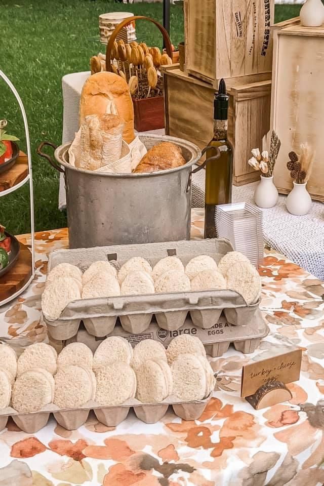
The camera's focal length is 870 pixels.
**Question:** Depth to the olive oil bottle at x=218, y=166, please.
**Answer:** 157.3 cm

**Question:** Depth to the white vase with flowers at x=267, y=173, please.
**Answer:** 179.6 cm

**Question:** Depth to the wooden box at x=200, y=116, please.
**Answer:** 201.4 cm

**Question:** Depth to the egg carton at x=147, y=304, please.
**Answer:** 125.3 cm

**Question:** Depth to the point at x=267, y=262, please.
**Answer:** 157.4 cm

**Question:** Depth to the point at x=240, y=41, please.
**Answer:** 187.1 cm

